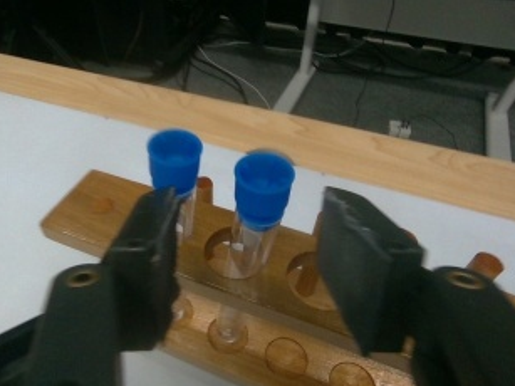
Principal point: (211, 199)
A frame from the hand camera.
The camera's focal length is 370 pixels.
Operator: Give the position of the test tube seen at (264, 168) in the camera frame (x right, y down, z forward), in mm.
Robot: [15, -8, 101]
